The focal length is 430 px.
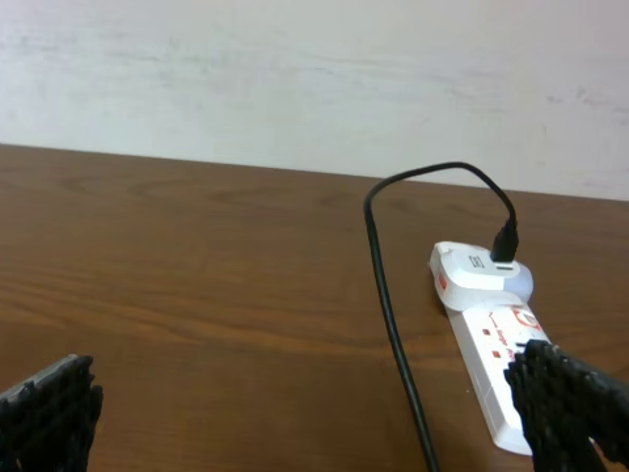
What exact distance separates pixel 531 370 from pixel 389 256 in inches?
14.04

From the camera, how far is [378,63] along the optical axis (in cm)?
54.4

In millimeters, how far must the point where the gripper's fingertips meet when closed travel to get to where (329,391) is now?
213

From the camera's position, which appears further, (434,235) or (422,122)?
(422,122)

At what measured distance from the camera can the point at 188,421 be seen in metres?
0.26

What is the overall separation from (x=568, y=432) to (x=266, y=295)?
0.31 m

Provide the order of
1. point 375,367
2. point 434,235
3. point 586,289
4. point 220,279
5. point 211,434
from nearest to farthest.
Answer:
point 211,434
point 375,367
point 220,279
point 586,289
point 434,235

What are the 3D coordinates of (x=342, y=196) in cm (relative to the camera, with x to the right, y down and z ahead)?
(3.6, -5.2, 55.3)

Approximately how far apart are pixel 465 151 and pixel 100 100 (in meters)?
0.51

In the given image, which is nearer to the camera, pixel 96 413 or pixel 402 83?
pixel 96 413

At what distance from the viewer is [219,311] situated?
35.2 cm

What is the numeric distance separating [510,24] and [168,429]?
1.835 ft

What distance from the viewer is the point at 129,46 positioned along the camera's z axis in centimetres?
53.7

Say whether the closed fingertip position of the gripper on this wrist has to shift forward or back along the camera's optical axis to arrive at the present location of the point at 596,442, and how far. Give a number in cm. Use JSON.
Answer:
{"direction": "back", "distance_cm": 2.3}

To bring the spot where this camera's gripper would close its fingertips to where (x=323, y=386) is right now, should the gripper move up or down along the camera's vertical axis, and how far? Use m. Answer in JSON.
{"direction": "down", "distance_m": 0.070}

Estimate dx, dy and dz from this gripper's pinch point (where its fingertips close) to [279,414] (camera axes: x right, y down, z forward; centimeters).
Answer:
(-1.7, 8.1, 17.9)

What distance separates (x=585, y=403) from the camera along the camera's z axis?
75 mm

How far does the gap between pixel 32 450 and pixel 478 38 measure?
59.0 centimetres

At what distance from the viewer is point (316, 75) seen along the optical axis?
0.55 metres

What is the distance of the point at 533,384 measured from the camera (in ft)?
0.29

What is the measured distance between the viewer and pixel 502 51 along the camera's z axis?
534mm

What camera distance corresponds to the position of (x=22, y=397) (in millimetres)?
71

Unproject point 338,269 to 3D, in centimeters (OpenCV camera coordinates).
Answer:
(2.3, 3.2, 41.6)

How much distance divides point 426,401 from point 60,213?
0.42 m

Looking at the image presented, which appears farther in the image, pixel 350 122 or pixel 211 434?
pixel 350 122

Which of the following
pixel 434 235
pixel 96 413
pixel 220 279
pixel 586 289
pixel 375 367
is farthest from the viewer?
pixel 434 235

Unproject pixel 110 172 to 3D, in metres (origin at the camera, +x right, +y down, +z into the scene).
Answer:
(-0.277, -0.086, 0.560)
